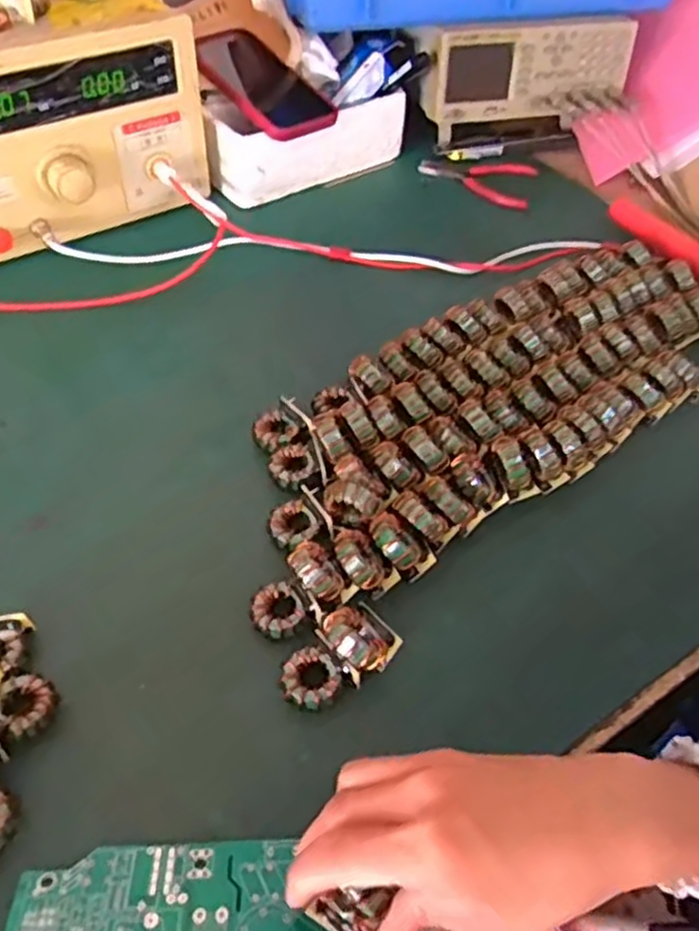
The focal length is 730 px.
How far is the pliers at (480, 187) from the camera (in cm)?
76.6
